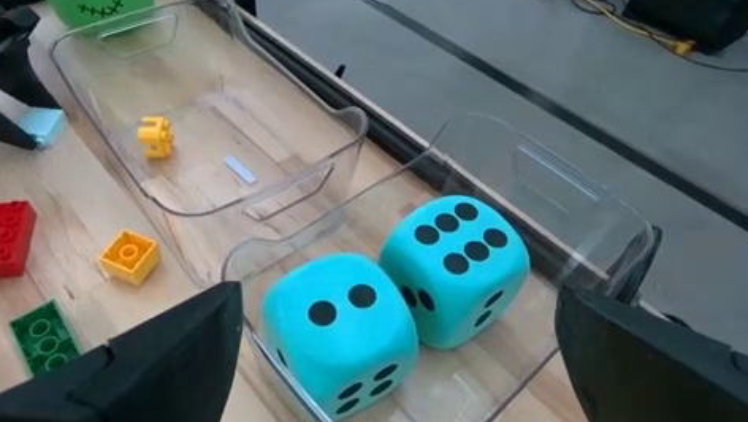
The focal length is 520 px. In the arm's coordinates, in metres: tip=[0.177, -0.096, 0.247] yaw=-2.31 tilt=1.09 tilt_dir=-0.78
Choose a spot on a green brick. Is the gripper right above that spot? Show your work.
Green brick: at (45, 340)
Going straight down, the gripper lands: below the picture
Gap right in the picture ~ -0.208 m
Gap up in the picture ~ 0.111 m
Picture right, in the arm's axes = (cos(yaw), sin(yaw)) = (cos(-2.31), sin(-2.31)) = (-0.674, -0.739)
Picture up, in the arm's axes = (-sin(yaw), cos(yaw)) = (0.739, -0.674)
Move = gap right * picture right + gap up * picture up = -0.208 * (-0.674, -0.739) + 0.111 * (0.739, -0.674) = (0.222, 0.079) m
Goal = tip + move = (0.177, -0.096) + (0.222, 0.079) = (0.399, -0.017) m
Length of the move = sqrt(0.222**2 + 0.079**2) = 0.236 m
Lined up (within 0.02 m)? 0.236 >= 0.02, so no
